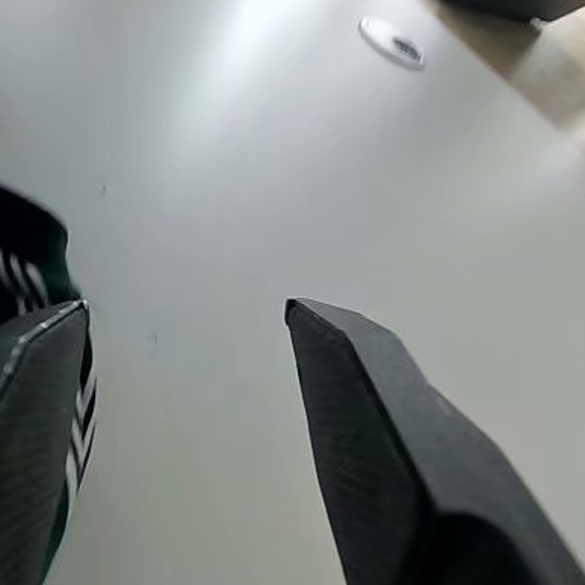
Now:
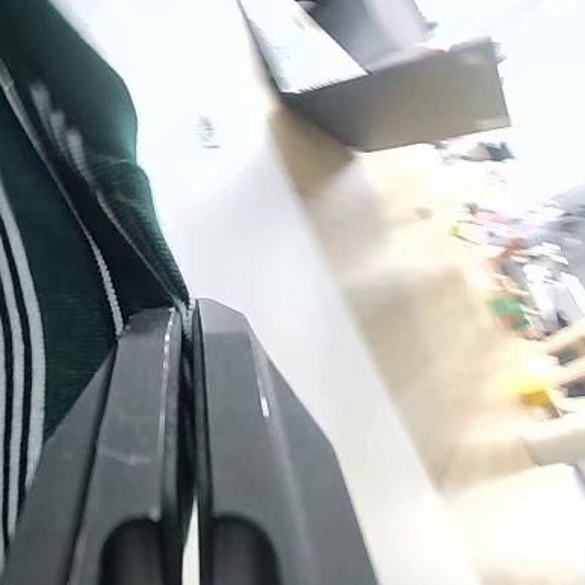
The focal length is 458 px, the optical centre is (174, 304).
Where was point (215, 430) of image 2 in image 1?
moved
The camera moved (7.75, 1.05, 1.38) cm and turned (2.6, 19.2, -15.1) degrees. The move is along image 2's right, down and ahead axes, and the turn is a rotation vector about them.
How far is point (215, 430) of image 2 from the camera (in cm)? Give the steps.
Same point in image 1: it moved, so can't triangulate
Estimated depth ≈ 5.7 cm
